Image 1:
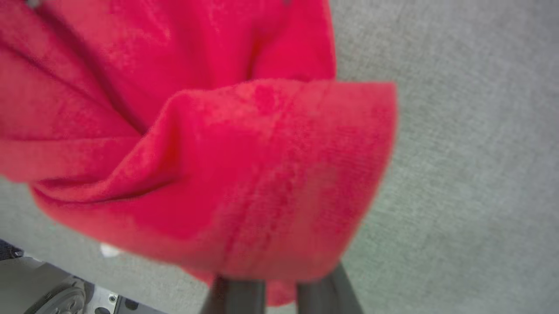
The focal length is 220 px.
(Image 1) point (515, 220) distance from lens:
10.6 centimetres
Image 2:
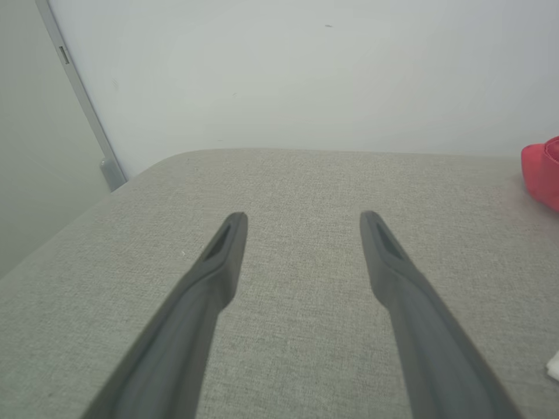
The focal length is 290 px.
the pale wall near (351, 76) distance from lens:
53.9 centimetres
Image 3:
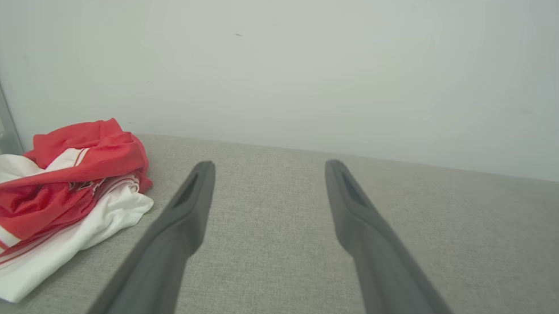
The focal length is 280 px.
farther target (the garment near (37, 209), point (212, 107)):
point (212, 107)
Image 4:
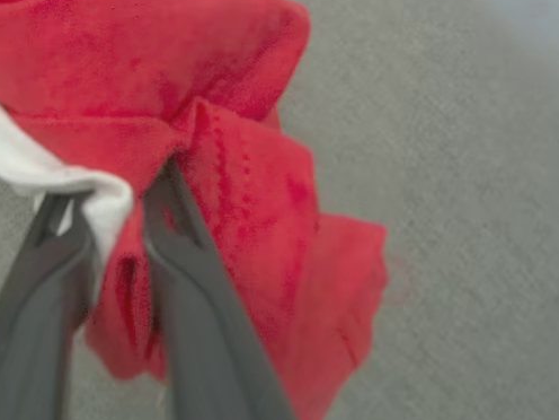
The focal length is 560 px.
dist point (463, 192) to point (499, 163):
2.9 centimetres
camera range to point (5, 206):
17.9 centimetres
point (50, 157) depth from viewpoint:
8.9 centimetres
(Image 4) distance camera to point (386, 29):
28.9 centimetres
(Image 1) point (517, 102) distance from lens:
9.5 centimetres
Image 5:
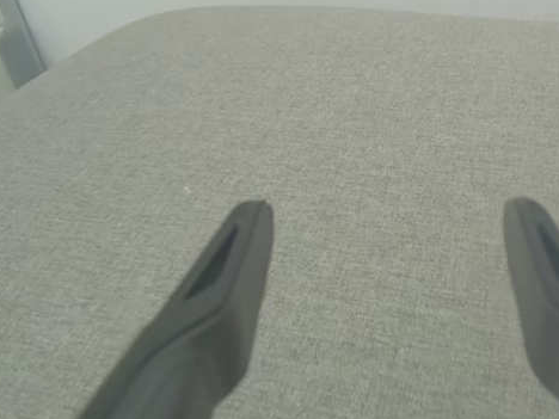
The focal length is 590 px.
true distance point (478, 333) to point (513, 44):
24.8 centimetres
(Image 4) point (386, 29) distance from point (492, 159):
7.7 centimetres
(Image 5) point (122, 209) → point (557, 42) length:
29.3 centimetres
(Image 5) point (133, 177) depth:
31.1 centimetres
